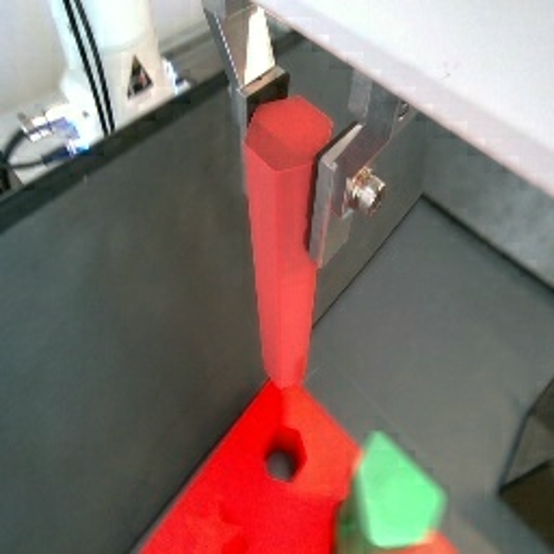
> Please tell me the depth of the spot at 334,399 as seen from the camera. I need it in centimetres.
34.9 cm
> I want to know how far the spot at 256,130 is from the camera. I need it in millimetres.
127 mm
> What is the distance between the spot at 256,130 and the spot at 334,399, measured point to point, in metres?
0.269 m
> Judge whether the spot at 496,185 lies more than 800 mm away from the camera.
Nope
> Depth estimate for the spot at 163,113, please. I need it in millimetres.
313 mm
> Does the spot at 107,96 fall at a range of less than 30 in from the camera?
Yep
